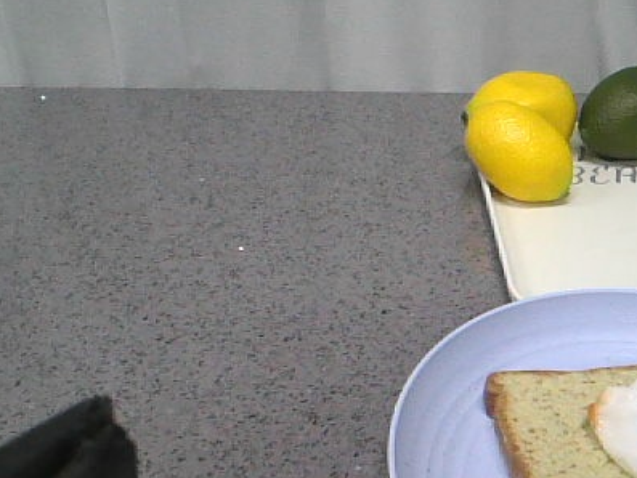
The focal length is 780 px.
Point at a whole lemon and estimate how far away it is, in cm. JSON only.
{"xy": [514, 145], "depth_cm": 51.4}
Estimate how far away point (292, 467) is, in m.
0.34
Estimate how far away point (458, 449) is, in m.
0.34
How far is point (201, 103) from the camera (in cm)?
68.1
